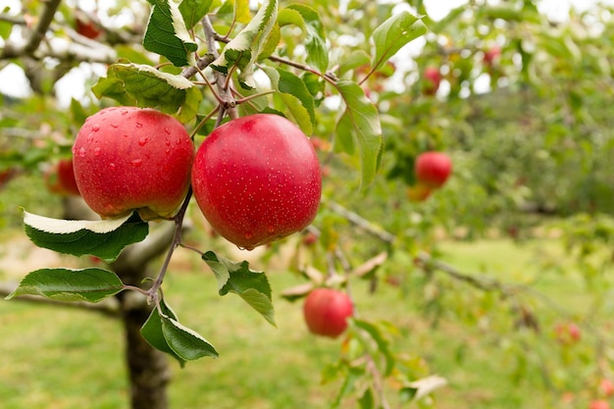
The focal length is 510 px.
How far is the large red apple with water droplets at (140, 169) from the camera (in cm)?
57.0
